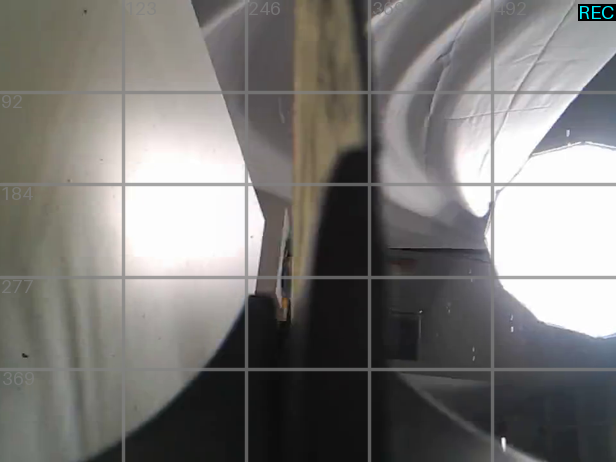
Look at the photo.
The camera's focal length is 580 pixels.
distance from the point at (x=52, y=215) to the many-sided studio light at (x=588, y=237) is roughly 2.82 m
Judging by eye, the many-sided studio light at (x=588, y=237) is 2.73 m from the camera.
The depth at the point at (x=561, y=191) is 2.78 m.
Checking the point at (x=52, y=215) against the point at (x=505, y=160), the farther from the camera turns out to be the point at (x=505, y=160).
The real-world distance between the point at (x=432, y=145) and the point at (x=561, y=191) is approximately 0.86 m.
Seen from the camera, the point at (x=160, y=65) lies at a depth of 0.41 m.
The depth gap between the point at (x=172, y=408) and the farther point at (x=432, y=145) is 2.22 m.
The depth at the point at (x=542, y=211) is 2.78 m.
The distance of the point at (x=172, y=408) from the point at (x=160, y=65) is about 0.38 m.
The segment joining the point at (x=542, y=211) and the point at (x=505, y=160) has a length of 0.45 m.
